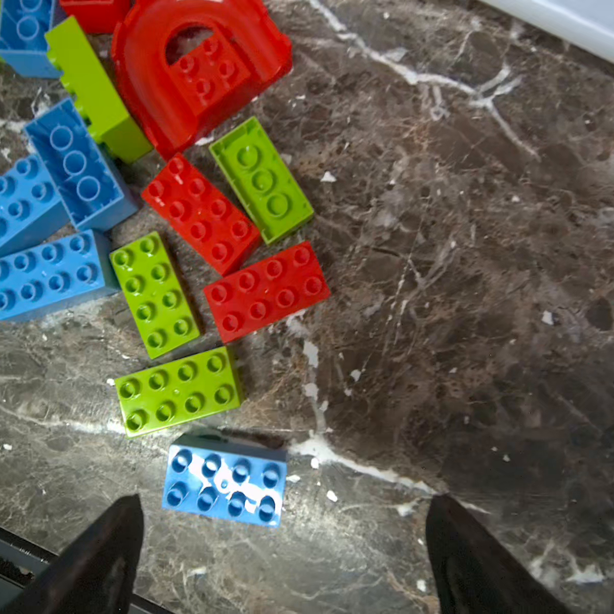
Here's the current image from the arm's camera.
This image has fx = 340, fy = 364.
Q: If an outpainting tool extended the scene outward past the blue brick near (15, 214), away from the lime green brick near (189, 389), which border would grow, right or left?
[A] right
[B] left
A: [B]
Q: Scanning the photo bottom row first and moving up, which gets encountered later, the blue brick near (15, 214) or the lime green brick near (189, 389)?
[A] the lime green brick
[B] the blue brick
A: [B]
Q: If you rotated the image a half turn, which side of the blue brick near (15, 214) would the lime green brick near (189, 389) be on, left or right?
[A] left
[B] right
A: [A]
